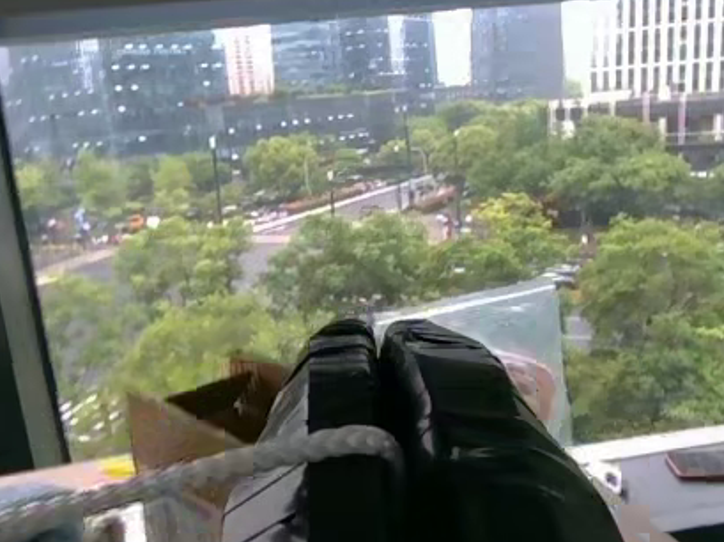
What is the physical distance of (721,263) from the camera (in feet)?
3.322

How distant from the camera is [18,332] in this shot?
0.724 metres

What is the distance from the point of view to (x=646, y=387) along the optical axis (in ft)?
3.367

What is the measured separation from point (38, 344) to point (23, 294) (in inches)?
2.79

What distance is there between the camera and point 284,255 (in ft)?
2.853

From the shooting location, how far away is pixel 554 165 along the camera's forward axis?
92.9 cm

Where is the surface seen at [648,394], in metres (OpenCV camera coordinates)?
(0.409, 0.177, 1.030)

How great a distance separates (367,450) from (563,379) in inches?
37.81

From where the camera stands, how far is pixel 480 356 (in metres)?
0.082

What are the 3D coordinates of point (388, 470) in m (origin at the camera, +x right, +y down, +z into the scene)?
(0.002, 0.018, 0.063)

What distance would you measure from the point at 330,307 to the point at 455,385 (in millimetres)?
823

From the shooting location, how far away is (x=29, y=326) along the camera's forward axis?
75.3cm

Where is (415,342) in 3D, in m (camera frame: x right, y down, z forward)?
(0.006, 0.009, 0.084)

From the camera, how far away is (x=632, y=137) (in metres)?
0.938

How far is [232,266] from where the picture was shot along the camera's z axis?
85.4 cm
